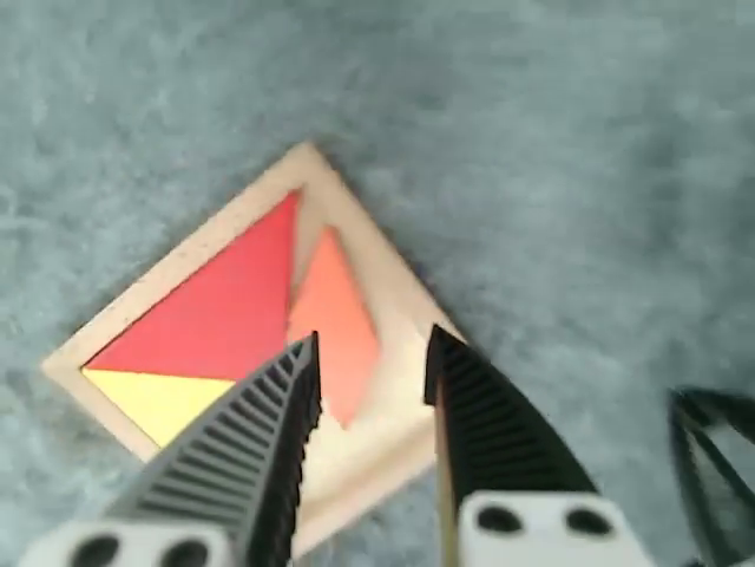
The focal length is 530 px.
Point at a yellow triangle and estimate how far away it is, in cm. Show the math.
Pixel: (161, 402)
Endpoints: (152, 438), (157, 374)
Span in pixels = √((157 − 152)² + (438 − 374)²) = 64 px
Actual span ≈ 2.6 cm
Distance = focal length × actual span / span in pixels = 530 × 2.6 / 64 = 21.5 cm
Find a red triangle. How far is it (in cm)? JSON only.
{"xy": [218, 325], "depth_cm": 19.2}
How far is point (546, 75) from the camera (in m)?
0.182
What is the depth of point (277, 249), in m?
0.186
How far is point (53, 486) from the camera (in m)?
0.213
